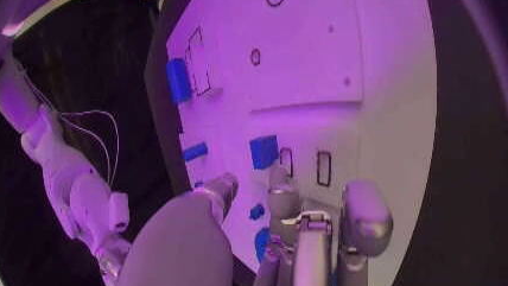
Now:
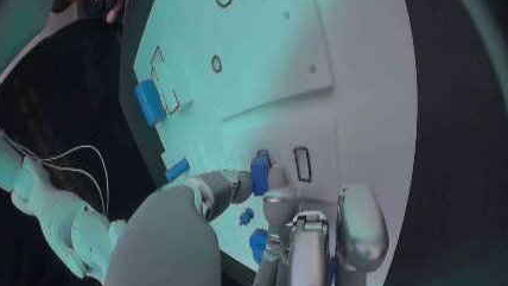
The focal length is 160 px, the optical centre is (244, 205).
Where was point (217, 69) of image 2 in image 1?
[255, 62]
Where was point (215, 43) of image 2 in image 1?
[258, 37]
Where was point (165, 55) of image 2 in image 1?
[205, 37]
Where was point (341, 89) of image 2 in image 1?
[368, 106]
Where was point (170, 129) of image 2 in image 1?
[193, 112]
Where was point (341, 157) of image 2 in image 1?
[360, 168]
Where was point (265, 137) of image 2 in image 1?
[290, 135]
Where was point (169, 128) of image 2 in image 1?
[192, 110]
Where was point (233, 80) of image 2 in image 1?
[269, 75]
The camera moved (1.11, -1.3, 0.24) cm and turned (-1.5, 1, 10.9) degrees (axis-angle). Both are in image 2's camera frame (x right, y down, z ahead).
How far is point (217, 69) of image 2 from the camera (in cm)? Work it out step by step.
Same point in image 1: (255, 62)
Lens distortion: too large to triangulate
Depth by eye ≈ 11.9 cm
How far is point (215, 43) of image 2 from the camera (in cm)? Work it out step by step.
Same point in image 1: (258, 37)
Lens distortion: too large to triangulate
Depth by eye ≈ 10.6 cm
